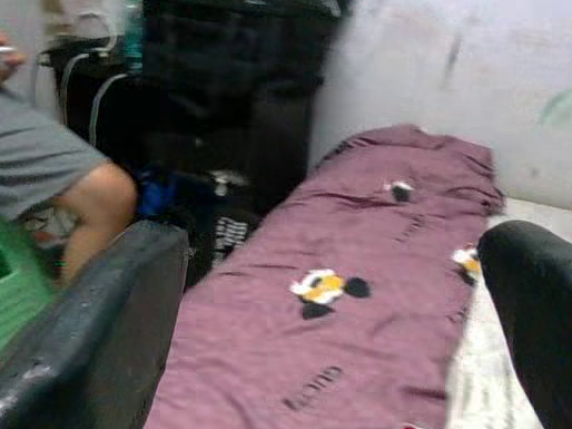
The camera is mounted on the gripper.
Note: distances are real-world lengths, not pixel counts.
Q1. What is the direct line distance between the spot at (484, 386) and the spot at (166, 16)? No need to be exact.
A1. 41 inches

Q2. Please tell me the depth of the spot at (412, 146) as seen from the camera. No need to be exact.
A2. 49 inches

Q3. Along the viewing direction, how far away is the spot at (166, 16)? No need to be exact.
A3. 43 inches

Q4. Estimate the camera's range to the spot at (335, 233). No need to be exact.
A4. 37 inches

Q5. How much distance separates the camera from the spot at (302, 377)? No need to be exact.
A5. 24 inches

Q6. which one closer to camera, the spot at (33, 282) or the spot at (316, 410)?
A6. the spot at (316, 410)

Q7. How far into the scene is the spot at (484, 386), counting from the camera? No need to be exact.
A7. 25 inches

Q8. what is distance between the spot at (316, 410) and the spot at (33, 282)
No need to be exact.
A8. 32 inches

